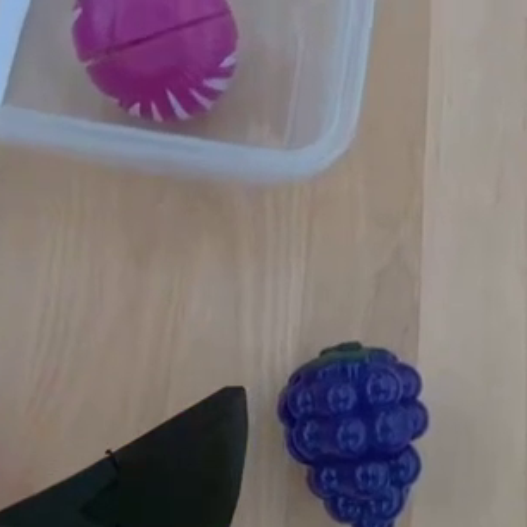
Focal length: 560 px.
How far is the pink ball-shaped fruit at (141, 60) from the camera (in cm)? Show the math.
Physical size ≈ 5.2 cm
Opposite edges: (80, 60), (236, 60)
Apparent size = 236 - 80 = 156 px
Distance = focal length · physical size / apparent size = 560 · 5.2 / 156 = 18.7 cm
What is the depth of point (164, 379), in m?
0.202
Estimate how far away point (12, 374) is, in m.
0.194
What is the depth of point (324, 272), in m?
0.221
